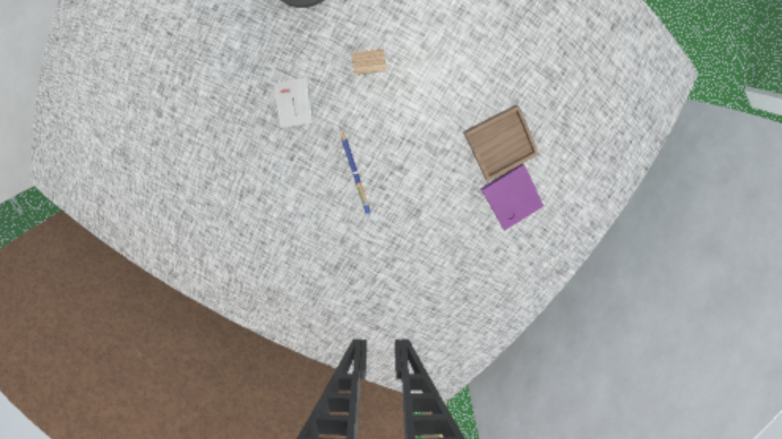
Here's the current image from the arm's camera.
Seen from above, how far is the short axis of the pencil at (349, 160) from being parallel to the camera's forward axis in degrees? 75
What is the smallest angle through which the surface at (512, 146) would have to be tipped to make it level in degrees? 0
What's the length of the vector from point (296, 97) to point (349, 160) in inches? 4
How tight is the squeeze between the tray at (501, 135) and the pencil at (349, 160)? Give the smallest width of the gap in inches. 6
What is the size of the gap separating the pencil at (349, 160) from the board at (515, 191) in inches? 6
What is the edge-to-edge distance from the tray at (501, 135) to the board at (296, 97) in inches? 8
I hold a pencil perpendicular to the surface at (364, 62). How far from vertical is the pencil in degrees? 0
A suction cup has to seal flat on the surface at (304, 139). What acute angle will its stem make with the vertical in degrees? 0
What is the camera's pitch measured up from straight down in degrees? 23
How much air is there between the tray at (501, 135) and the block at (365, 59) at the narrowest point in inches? 5
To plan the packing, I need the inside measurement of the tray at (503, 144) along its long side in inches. 3
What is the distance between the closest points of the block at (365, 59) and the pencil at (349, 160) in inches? 3
